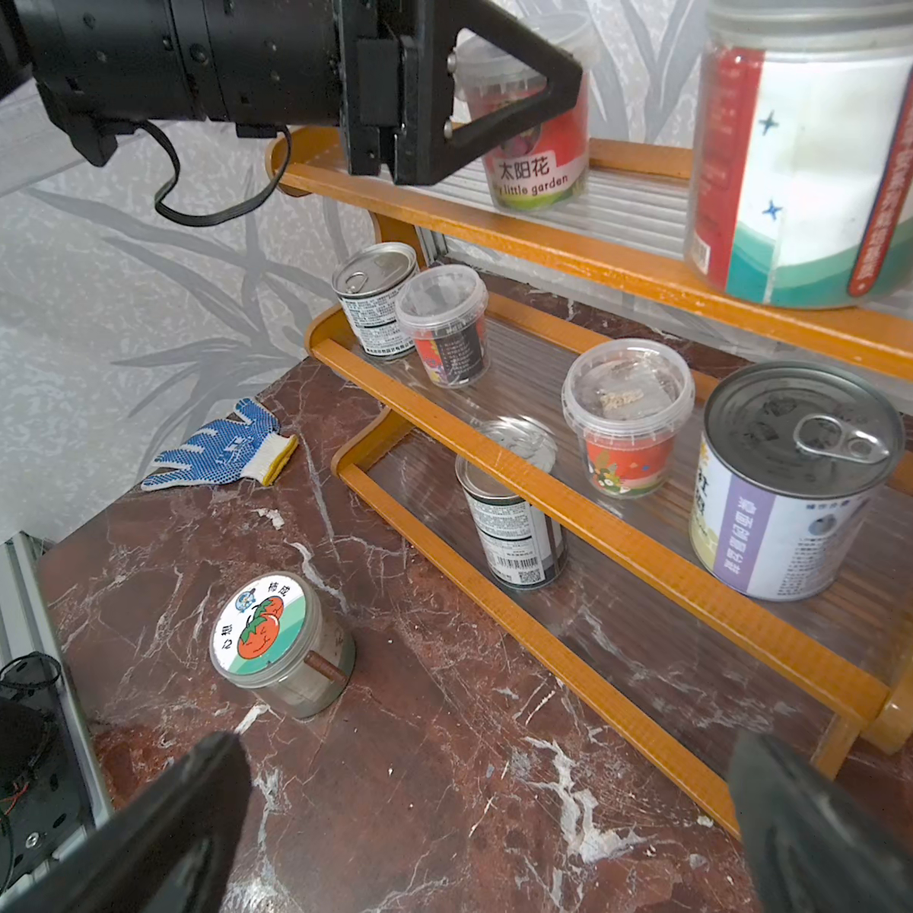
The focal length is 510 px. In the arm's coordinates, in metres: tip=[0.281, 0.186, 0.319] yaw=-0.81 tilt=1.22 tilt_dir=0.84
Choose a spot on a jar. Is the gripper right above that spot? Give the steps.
Jar: pixel (850, 93)
Spot straight below the gripper: (597, 903)
Offset right in the picture ≈ 0.107 m
Offset up in the picture ≈ 0.133 m
Picture right, in the arm's axes = (cos(yaw), sin(yaw)) = (cos(-0.81), sin(-0.81)) = (0.689, -0.724)
Picture up, in the arm's axes = (-sin(yaw), cos(yaw)) = (0.724, 0.689)
Move = offset right × picture right + offset up × picture up = 0.107 × (0.689, -0.724) + 0.133 × (0.724, 0.689) = (0.170, 0.014) m
Target = tip + move = (0.281, 0.186) + (0.170, 0.014) = (0.451, 0.200) m
Length of the move = √(0.170² + 0.014²) = 0.171 m
Lined up (within 0.02 m)? 0.171 ≥ 0.02, so no
